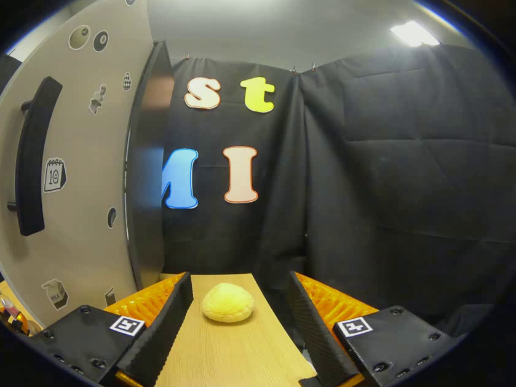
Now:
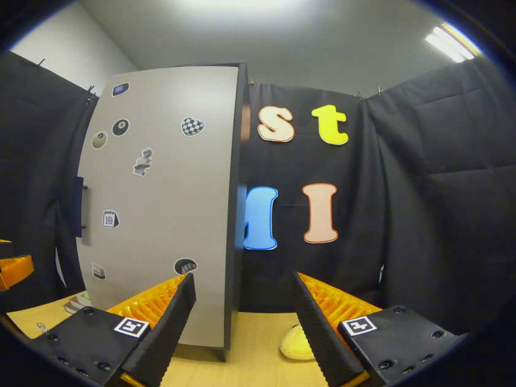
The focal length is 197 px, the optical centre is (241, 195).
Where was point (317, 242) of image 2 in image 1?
[237, 201]
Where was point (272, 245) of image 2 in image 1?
[193, 204]
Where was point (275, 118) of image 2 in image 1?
[203, 88]
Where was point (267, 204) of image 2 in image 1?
[187, 165]
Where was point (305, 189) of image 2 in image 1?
[226, 152]
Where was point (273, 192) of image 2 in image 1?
[194, 153]
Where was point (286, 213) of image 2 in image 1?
[207, 173]
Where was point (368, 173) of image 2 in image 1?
[291, 140]
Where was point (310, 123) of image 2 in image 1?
[237, 93]
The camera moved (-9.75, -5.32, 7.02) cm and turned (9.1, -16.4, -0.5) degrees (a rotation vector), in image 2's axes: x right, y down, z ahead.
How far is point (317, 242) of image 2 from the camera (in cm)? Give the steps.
In image 1: (237, 201)
Lens distortion: too large to triangulate
Estimated depth ≈ 83.4 cm
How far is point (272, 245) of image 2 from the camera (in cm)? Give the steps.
In image 1: (193, 204)
Lens distortion: too large to triangulate
Estimated depth ≈ 82.2 cm
